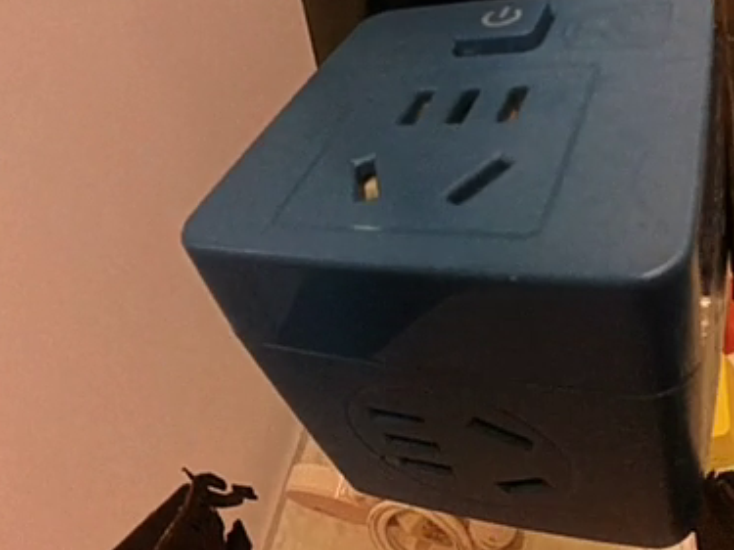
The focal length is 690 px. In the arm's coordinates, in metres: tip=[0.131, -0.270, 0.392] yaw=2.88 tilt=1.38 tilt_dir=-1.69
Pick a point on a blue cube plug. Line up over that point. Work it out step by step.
Blue cube plug: pixel (462, 251)
Spot straight below the gripper: (459, 517)
Gap right in the picture: about 0.034 m
Gap up in the picture: about 0.003 m
Picture right, in the arm's axes = (cos(yaw), sin(yaw)) = (cos(2.88), sin(2.88)) = (-0.966, 0.259)
Picture up, in the arm's axes = (-sin(yaw), cos(yaw)) = (-0.259, -0.966)
Move = gap right * picture right + gap up * picture up = 0.034 * (-0.966, 0.259) + 0.003 * (-0.259, -0.966) = (-0.034, 0.006) m
Goal = tip + move = (0.131, -0.270) + (-0.034, 0.006) = (0.097, -0.264) m
Distance to move = sqrt((-0.034)^2 + 0.006^2) = 0.035 m
Lined up to begin with (within 0.02 m)? 0.035 >= 0.02, so no
